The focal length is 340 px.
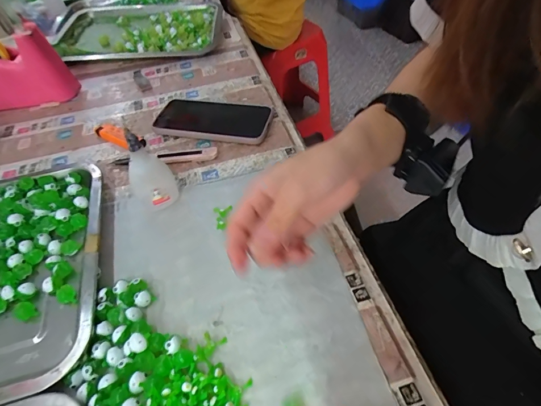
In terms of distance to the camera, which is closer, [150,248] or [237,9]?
[150,248]

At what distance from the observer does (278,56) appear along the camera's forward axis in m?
1.29

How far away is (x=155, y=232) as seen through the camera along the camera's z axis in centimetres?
36.8

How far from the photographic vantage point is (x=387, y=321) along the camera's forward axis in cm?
28.3

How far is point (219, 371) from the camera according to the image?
259 millimetres

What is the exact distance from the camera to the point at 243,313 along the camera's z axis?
0.29 metres

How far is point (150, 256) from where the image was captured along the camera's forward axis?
1.128 feet

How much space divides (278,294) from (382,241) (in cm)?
17.0

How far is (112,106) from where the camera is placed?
54.0 centimetres

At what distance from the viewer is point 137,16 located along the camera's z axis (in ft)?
2.34

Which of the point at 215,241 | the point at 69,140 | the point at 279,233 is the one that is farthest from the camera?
the point at 69,140

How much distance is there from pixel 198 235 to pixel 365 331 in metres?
0.19

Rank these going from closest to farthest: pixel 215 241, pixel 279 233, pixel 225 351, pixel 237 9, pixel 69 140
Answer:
pixel 279 233, pixel 225 351, pixel 215 241, pixel 69 140, pixel 237 9

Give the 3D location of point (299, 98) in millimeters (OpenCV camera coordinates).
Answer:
(186, -667, 2148)

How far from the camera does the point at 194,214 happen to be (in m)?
0.38

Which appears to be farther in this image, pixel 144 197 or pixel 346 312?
pixel 144 197

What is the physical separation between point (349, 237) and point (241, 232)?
141mm

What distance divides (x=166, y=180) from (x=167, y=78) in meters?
0.30

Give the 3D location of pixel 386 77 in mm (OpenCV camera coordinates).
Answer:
(748, -811, 2175)

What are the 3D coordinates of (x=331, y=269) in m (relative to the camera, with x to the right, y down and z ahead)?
(0.057, 0.063, 0.317)

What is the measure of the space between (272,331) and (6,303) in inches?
9.81

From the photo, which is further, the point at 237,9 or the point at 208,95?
the point at 237,9

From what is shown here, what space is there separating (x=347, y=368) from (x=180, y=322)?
14.4cm
